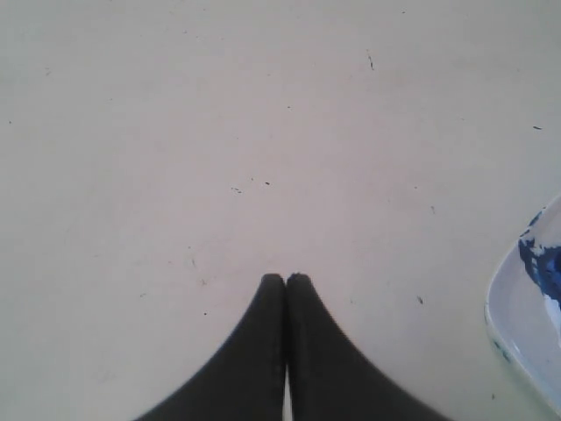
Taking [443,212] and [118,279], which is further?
[443,212]

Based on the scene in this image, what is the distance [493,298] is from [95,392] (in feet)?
0.69

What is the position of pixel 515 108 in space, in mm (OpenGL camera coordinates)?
(210, 73, -386)

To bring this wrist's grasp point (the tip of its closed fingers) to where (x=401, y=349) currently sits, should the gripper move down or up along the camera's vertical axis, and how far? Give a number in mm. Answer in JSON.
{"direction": "down", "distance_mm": 50}

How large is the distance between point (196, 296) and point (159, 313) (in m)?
0.02

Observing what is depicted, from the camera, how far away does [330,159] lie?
332 mm

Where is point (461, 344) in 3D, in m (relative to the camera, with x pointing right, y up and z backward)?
(0.095, -0.080, -0.227)

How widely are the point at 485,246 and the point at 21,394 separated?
0.27 metres

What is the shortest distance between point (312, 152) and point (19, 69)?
0.28 m

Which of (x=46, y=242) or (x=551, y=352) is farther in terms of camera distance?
(x=46, y=242)

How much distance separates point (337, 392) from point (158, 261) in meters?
0.21

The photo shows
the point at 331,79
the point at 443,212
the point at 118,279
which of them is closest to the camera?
the point at 118,279

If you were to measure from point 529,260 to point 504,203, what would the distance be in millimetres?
59

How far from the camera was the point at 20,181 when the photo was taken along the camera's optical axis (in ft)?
1.00

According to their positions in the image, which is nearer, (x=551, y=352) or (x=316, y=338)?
(x=316, y=338)

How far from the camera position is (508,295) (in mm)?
239

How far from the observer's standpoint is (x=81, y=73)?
40.2cm

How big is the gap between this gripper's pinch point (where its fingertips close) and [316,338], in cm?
3.7

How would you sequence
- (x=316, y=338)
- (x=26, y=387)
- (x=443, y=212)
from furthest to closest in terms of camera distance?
(x=443, y=212), (x=26, y=387), (x=316, y=338)

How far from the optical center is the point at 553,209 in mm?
273

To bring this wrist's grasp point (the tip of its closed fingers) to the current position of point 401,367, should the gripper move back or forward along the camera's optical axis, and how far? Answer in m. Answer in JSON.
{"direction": "forward", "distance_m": 0.098}

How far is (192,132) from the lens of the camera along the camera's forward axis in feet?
1.15

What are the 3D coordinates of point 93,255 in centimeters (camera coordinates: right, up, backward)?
(-11.2, -3.9, -26.3)

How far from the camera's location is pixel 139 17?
0.48 m

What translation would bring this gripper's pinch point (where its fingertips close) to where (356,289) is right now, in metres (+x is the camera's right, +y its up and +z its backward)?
(0.043, -0.025, -0.129)

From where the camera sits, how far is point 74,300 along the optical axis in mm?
243

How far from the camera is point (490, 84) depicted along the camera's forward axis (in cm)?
41.3
